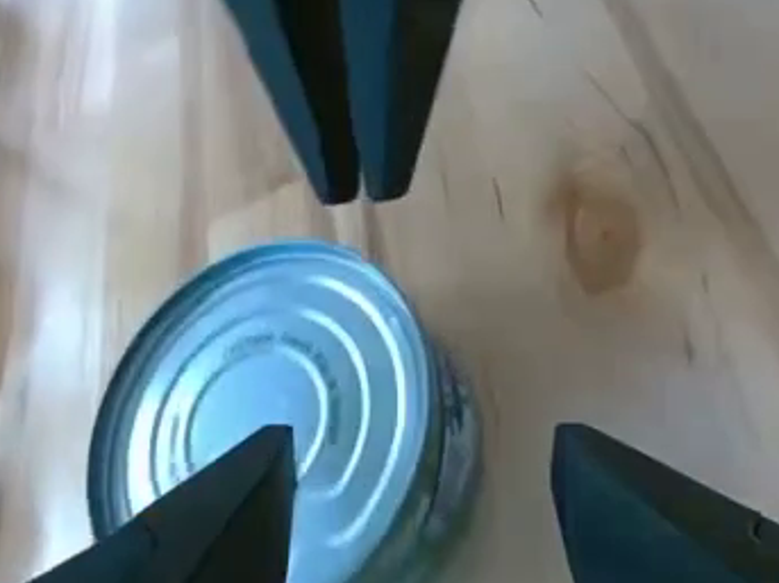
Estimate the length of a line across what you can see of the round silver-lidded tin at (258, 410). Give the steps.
Actual size ≈ 8.6 cm
Opposite edges: (133, 344), (464, 519)
Size in pixels = √((464 - 133)² + (519 - 344)²) = 374 px
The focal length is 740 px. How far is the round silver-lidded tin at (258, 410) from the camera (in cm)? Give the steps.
Depth = focal length × actual size / size in pixels = 740 × 8.6 / 374 = 17.0 cm
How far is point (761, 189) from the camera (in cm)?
15.4
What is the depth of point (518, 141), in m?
0.188
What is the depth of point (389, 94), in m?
0.138
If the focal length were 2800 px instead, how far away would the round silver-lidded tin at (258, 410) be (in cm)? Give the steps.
Depth = focal length × actual size / size in pixels = 2800 × 8.6 / 374 = 64.4 cm
